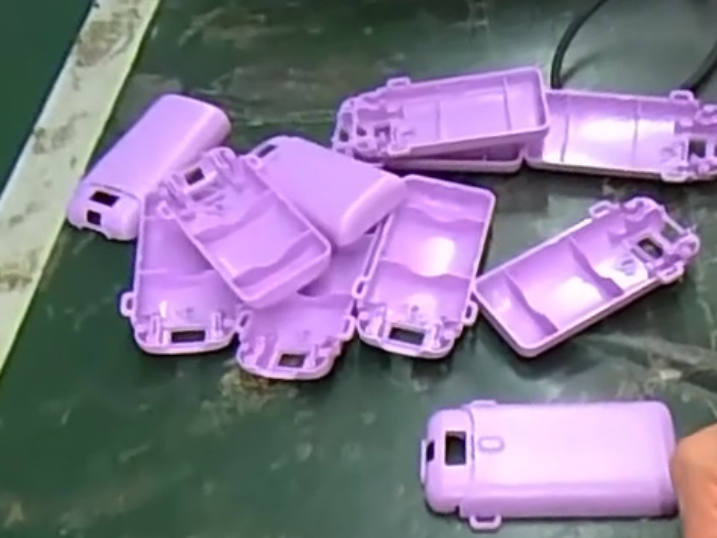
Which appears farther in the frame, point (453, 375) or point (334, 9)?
point (334, 9)

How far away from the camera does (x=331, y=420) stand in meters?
0.371

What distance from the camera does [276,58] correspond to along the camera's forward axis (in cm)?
54.2

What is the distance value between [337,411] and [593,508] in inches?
4.29

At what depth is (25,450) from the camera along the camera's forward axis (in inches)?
14.97

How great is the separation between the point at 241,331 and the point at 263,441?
0.160 feet

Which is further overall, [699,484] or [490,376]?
[490,376]

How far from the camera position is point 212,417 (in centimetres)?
37.8

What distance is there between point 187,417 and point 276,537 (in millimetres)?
68

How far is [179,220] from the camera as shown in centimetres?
43.0

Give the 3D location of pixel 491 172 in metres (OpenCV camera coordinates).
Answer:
(0.066, -0.047, 0.442)

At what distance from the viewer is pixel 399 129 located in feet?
1.510

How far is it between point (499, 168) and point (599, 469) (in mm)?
168

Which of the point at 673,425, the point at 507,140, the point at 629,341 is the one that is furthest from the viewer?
the point at 507,140

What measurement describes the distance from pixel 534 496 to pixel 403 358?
0.265 ft

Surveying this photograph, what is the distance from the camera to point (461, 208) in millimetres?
424

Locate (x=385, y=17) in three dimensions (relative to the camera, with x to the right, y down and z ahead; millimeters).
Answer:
(17, -155, 562)

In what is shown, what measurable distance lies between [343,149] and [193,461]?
0.169 m

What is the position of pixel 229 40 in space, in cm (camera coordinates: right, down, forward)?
(-7.7, -13.9, 56.1)

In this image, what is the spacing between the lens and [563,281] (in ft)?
1.271

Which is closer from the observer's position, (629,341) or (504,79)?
(629,341)

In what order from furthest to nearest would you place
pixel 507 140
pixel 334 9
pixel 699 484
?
pixel 334 9
pixel 507 140
pixel 699 484

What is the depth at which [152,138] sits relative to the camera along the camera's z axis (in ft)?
1.572
